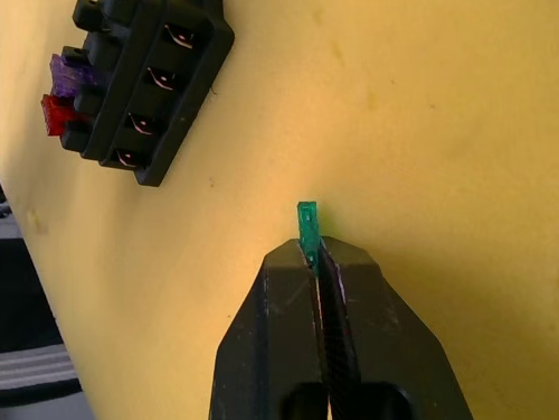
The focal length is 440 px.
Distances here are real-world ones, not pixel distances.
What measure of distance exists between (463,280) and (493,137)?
2.6 centimetres

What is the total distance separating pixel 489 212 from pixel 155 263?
117mm

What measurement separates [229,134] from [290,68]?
0.029 m

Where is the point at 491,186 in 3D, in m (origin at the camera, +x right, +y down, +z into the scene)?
(0.037, -0.004, 0.078)

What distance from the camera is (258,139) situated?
0.397ft

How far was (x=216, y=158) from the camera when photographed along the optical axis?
0.136 meters

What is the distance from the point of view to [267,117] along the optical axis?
4.65 inches

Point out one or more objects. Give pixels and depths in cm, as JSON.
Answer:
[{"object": "green fuse", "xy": [308, 224], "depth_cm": 9.9}]

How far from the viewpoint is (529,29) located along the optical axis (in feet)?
0.240

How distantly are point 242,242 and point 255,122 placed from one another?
1.32 inches

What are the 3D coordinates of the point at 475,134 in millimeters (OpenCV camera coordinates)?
(35, -13, 79)

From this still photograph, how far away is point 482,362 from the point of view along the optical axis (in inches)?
3.09

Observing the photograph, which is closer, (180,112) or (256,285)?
(256,285)

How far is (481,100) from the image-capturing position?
0.258 ft

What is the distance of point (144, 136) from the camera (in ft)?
0.487

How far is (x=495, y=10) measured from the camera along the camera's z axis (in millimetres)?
77

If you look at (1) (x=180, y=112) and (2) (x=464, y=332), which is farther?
(1) (x=180, y=112)

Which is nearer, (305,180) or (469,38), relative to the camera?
(469,38)
